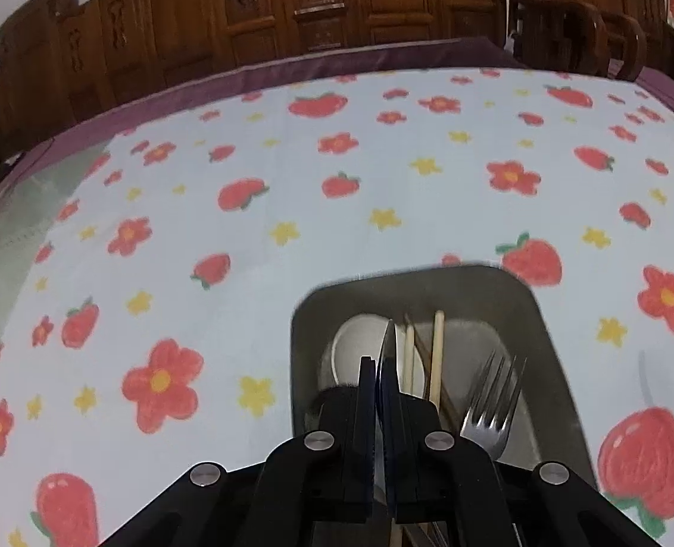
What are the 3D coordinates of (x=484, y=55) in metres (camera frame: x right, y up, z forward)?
(0.401, 0.628, 0.847)

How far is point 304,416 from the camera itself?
154 millimetres

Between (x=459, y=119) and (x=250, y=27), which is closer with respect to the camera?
(x=459, y=119)

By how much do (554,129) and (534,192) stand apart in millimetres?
152

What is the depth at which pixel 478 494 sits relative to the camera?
0.058m

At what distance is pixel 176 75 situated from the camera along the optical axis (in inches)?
40.45

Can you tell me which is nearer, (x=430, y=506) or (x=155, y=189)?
(x=430, y=506)

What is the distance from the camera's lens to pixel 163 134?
0.490m

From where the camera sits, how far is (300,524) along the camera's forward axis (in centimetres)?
5.5

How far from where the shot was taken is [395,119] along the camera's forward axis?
402 millimetres

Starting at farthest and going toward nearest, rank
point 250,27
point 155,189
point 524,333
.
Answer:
point 250,27 → point 155,189 → point 524,333

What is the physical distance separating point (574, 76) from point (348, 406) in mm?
698

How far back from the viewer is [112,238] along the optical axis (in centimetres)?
34.0

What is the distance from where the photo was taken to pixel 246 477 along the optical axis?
74 mm

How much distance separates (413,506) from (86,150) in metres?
0.746

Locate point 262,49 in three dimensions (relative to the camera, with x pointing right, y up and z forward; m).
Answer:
(-0.257, 0.711, 0.997)

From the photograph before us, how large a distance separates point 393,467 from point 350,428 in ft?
0.060

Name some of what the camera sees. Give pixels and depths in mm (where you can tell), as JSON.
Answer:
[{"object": "thin metal utensil", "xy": [388, 349]}, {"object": "metal tray", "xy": [546, 351], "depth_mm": 150}, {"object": "white spoon", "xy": [352, 355]}, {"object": "metal fork", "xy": [489, 408], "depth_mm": 166}]
